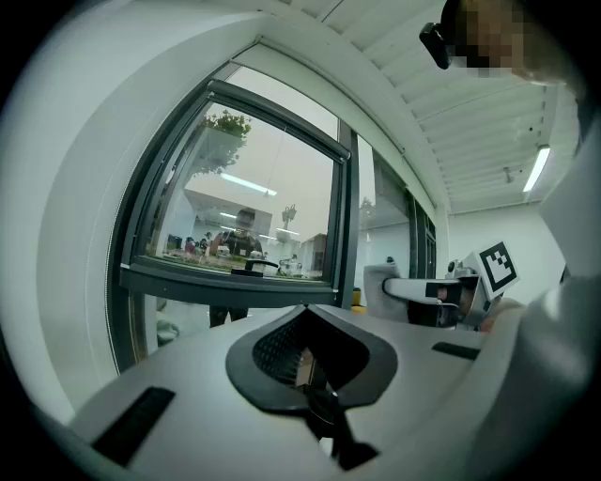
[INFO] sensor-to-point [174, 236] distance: 16.5 inches
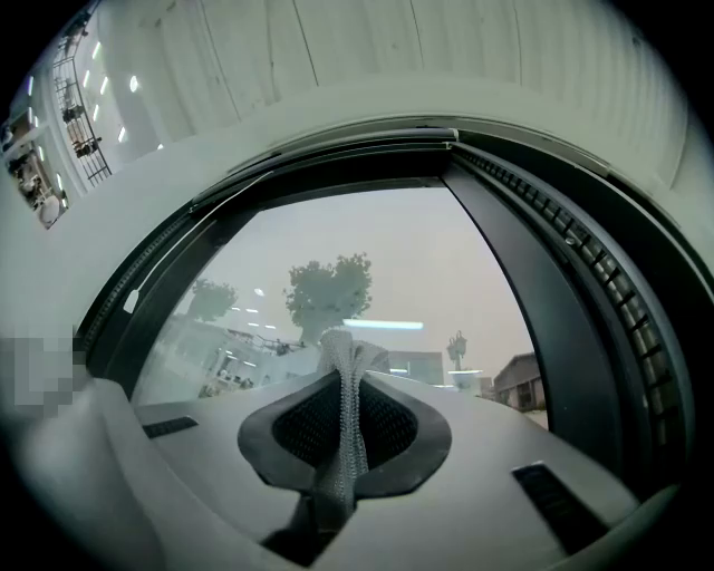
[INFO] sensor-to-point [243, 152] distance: 25.8 inches
